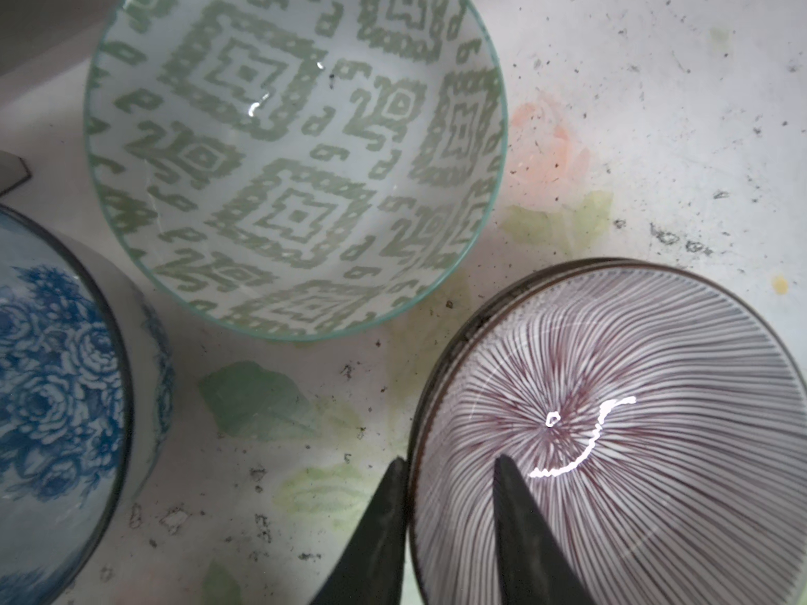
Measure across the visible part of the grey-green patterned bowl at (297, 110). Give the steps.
Physical span ≈ 11.6 cm
Opposite edges: (89, 159), (504, 159)
Span in pixels = 504 - 89 = 415 px
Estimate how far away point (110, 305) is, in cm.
9.7
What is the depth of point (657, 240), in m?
0.164
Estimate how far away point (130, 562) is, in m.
0.147
